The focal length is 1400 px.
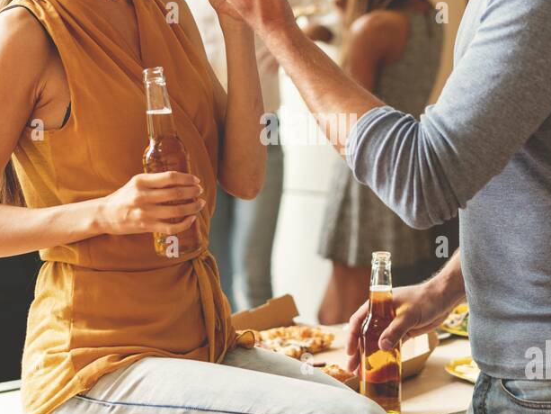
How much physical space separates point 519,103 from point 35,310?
2.53 feet

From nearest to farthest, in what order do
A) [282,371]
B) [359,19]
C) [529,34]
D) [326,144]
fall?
[529,34], [282,371], [359,19], [326,144]

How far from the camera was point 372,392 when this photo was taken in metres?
2.25

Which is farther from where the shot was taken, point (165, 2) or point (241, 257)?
point (241, 257)

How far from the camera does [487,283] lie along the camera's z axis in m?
1.94

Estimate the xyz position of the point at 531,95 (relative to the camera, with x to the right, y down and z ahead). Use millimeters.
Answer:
(321, -139, 1751)

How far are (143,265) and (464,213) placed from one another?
463mm

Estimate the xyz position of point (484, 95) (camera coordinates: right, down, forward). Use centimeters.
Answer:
(26, -14, 175)

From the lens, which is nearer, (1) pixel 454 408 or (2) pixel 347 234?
(1) pixel 454 408

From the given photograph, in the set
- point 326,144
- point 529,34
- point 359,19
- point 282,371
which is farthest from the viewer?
point 326,144

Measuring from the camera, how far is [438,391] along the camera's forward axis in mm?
2426

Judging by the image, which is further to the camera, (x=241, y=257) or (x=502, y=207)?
(x=241, y=257)

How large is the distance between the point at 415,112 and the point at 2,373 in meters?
1.59

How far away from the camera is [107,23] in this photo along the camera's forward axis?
2.06 metres

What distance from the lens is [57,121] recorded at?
1.98 m

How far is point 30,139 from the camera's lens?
2.01m

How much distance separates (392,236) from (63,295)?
8.42ft

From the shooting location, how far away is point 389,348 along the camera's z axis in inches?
86.8

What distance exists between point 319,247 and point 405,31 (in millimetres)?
750

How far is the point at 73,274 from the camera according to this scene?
1.98 metres

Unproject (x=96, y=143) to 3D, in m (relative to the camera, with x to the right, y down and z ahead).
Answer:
(-0.25, -0.09, 1.98)

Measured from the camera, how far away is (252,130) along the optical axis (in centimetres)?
219

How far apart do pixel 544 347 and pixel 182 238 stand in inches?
21.0
